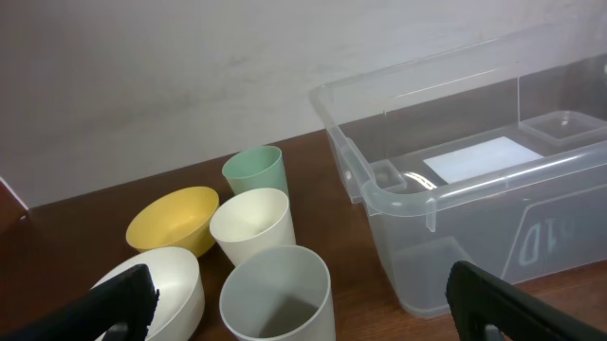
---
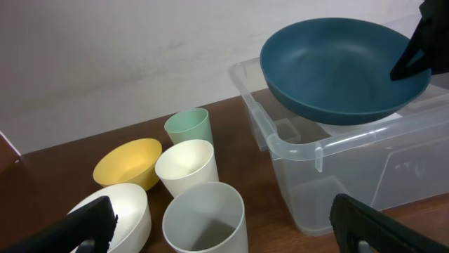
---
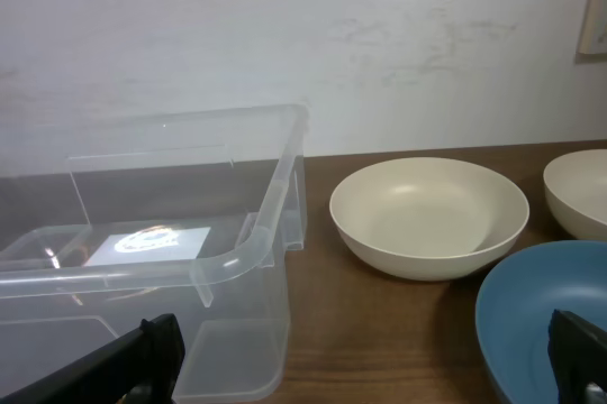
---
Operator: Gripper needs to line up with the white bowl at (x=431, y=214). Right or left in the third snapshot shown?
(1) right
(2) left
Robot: 1
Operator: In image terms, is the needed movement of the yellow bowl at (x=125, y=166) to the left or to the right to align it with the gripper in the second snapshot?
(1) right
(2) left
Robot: 1
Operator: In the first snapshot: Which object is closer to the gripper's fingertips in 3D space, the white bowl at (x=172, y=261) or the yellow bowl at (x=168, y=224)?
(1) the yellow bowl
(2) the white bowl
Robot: 2
